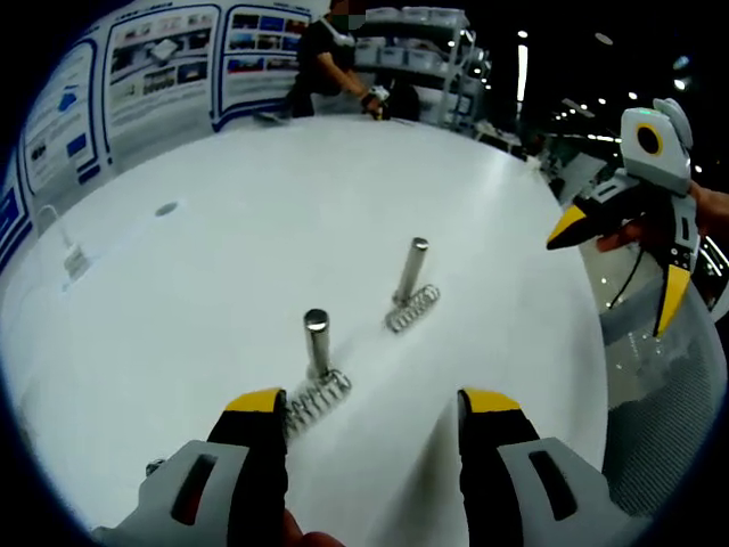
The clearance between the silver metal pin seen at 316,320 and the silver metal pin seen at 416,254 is 0.08 m.
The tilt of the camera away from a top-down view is 48 degrees.
